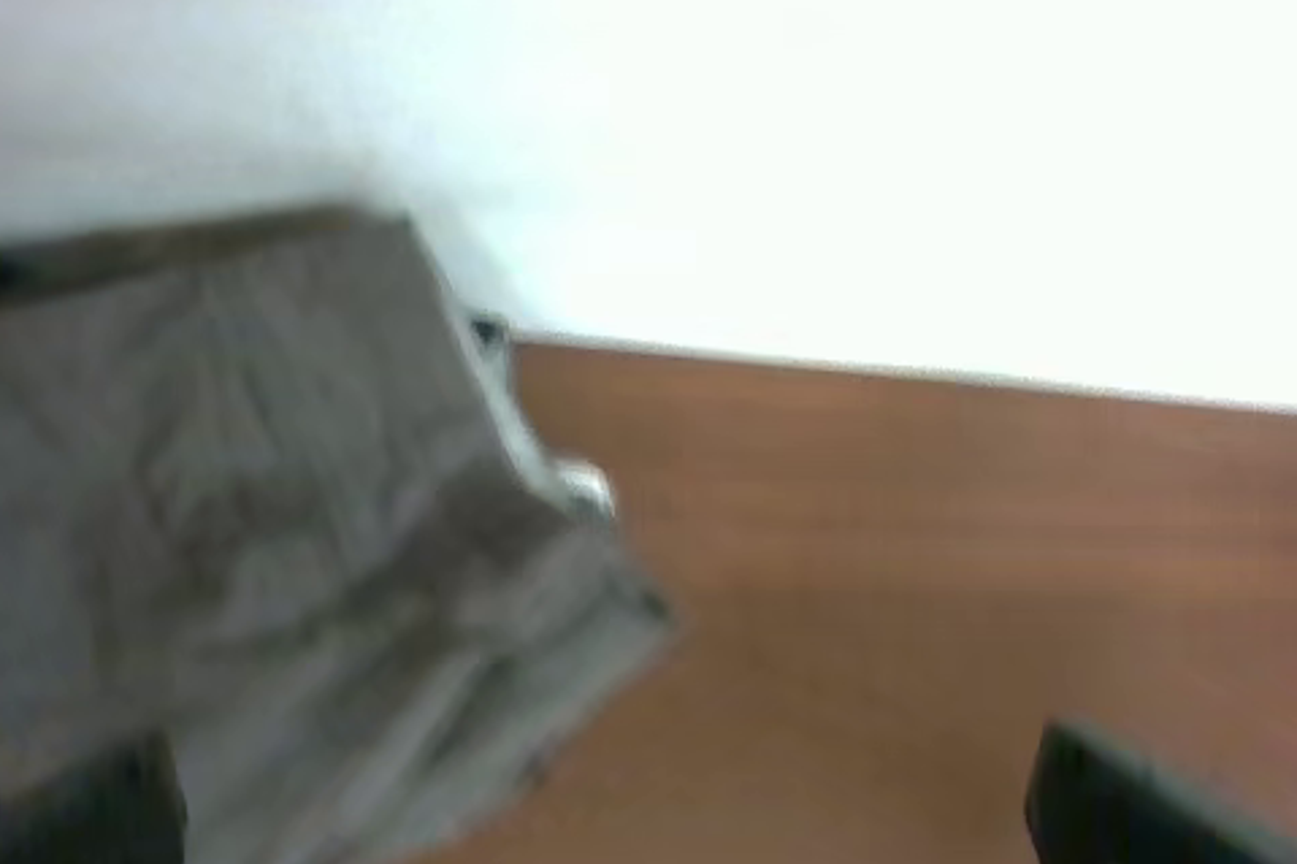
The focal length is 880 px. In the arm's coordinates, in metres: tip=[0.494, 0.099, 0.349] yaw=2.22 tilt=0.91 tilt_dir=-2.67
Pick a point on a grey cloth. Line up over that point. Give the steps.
Grey cloth: at (226, 534)
Spot straight below the gripper: (444, 840)
Gap right in the image ≈ -0.105 m
Gap up in the image ≈ 0.122 m
Image right, in the arm's axes = (cos(yaw), sin(yaw)) = (cos(2.22), sin(2.22)) = (-0.605, 0.797)
Image up, in the arm's axes = (-sin(yaw), cos(yaw)) = (-0.797, -0.605)
Move = gap right × image right + gap up × image up = -0.105 × (-0.605, 0.797) + 0.122 × (-0.797, -0.605) = (-0.034, -0.157) m
New position = tip + move = (0.494, 0.099) + (-0.034, -0.157) = (0.460, -0.058) m
Distance to move = √((-0.034)² + (-0.157)²) = 0.161 m
Lined up already (within 0.02 m)? 0.161 ≥ 0.02, so no
